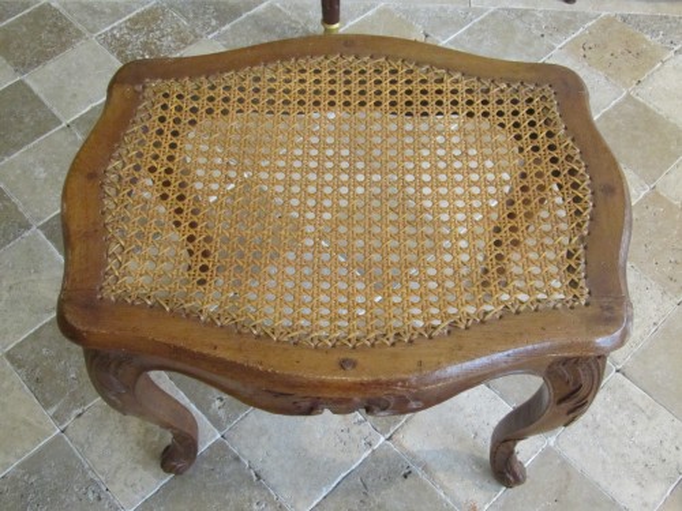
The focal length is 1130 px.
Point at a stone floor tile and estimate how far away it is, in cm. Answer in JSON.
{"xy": [53, 372], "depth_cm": 139.6}
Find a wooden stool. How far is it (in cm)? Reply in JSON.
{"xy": [345, 236], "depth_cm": 105.7}
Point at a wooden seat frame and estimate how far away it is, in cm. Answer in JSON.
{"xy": [344, 367], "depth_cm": 96.4}
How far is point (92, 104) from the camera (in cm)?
166.6
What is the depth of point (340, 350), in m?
0.977
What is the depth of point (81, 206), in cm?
105.7
